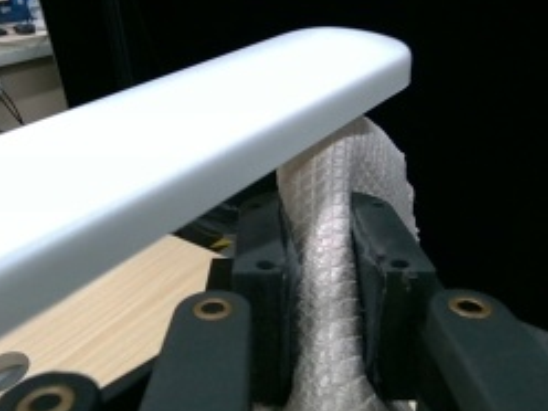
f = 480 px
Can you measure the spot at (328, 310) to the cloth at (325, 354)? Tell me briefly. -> Best guess: 0.8 cm.
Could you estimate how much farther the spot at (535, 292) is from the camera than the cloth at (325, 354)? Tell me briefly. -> Depth difference is 96.9 cm.
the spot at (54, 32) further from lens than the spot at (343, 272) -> yes
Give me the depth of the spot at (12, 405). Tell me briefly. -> Close to 5.6 cm.
